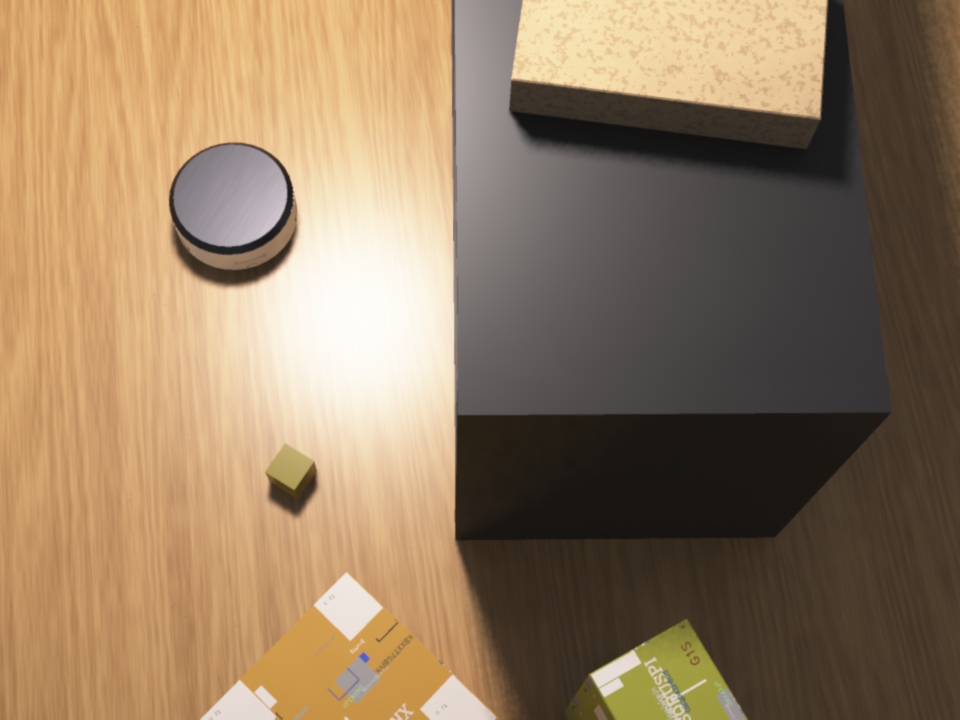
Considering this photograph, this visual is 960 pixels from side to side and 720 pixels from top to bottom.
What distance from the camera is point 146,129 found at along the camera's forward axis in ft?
3.432

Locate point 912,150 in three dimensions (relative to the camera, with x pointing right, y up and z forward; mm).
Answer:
(313, 152, 1053)

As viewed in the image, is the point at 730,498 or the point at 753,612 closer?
the point at 730,498

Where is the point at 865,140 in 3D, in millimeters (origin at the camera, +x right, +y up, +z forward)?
(279, 159, 1055)

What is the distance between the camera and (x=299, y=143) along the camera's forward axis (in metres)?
1.045

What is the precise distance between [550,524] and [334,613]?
14.5 cm

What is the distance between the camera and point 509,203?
737 mm

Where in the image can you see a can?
(233, 206)

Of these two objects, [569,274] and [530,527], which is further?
[530,527]

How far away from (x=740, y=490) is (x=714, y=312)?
0.158 metres

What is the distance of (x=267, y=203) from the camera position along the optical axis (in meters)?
0.990

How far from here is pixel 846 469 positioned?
3.184 ft

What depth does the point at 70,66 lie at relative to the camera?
3.486 ft

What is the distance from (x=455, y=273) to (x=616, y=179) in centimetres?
26.7

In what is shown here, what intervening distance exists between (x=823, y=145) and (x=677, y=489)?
212mm

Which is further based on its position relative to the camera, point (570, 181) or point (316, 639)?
point (316, 639)

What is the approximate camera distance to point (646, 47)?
0.733 m

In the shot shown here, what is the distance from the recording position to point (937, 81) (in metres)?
1.073
